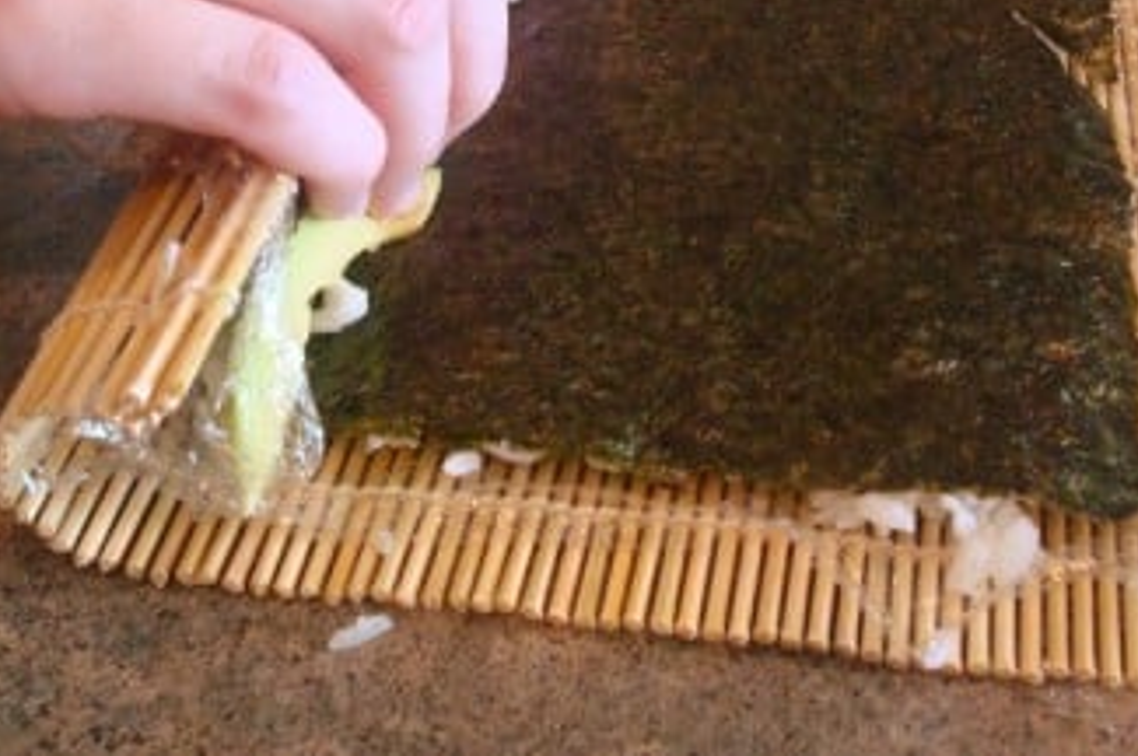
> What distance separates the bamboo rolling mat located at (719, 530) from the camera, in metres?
0.417m
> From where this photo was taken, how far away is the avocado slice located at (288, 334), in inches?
16.6in
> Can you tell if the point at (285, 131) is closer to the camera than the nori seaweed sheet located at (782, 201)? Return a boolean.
True
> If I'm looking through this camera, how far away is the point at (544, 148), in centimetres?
47.4cm
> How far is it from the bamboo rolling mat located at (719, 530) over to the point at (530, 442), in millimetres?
35mm
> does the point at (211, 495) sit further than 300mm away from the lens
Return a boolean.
True
